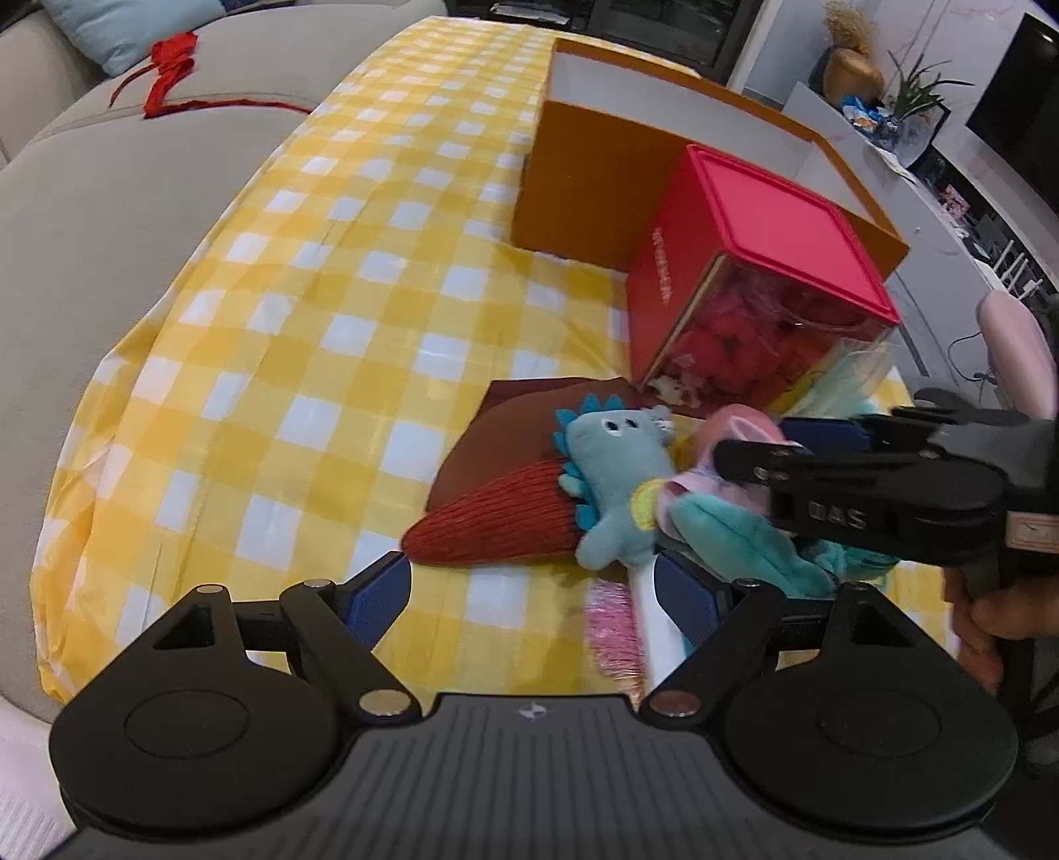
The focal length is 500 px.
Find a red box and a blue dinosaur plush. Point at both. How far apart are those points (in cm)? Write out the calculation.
Red box: pixel (748, 276), depth ≈ 20.1 cm
Blue dinosaur plush: pixel (619, 464), depth ≈ 21.9 cm
Offset across the image ≈ 10.4 cm
Depth offset = 21.9 - 20.1 = 1.8 cm
Distance = √(offset across the image² + depth offset²) = √(10.4² + 1.8²) = 10.6 cm
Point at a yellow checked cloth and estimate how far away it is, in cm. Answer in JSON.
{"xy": [263, 437], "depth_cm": 22.4}
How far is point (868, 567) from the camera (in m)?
0.20
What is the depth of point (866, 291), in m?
0.21
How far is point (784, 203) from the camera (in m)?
0.24
